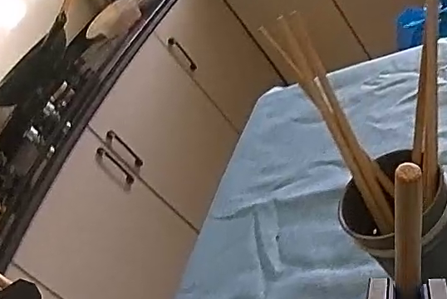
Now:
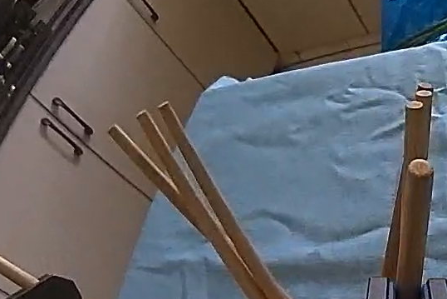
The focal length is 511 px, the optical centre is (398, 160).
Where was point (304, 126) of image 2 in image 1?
[346, 104]
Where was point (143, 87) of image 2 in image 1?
[185, 127]
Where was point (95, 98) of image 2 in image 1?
[144, 134]
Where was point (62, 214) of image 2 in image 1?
[115, 234]
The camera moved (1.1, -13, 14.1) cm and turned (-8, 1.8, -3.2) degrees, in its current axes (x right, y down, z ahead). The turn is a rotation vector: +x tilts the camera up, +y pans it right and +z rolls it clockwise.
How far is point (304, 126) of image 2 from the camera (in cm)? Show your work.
In image 1: (346, 104)
Lens distortion: small
With the camera's turn undone = (346, 104) rotated by (8, -1.8, 3.2) degrees = (333, 26)
Disparity in y = 26 − 126 = -100 px
Pixels from centre = 26 − 160 = -134 px
Depth = (focal length × move down − pixels from centre × move ahead) / disparity = (511 × (-13) − (-134) × 14.1) / (-100) = (-6643 − (-1889.4)) / (-100) = -4753.6 / (-100) = 47.5 cm
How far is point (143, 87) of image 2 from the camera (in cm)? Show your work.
In image 1: (185, 127)
Lens distortion: too large to triangulate
Estimated depth ≈ 119.7 cm
